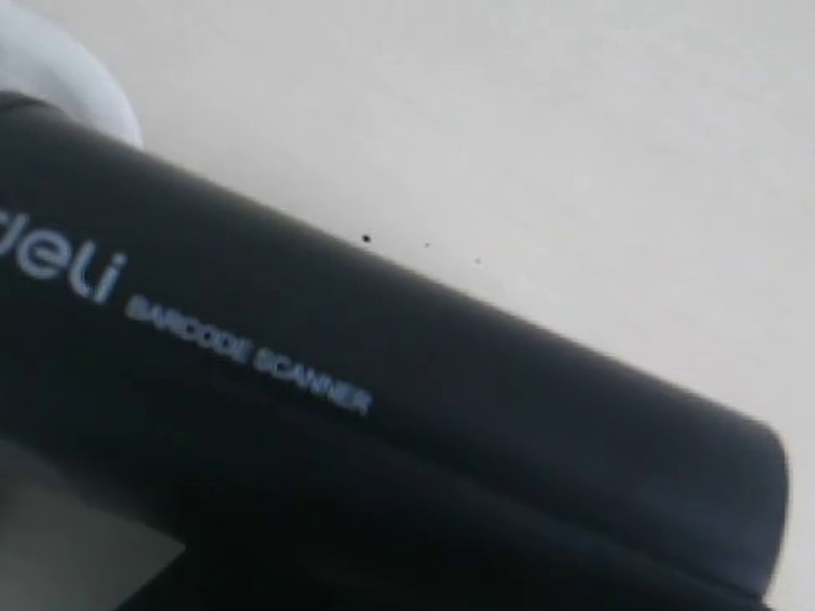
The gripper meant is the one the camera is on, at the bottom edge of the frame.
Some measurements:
Across and up/down, how far is the tray located at (53, 53) from where the TCP is pointing? Reply in plain English.
Answer:
Adjust 3 in to the left and 3 in up.
From the fingertips, how far forward (along the gripper axis) is the tray located at (53, 53)? Reply in plain English.
Answer:
2 in from the fingertips.
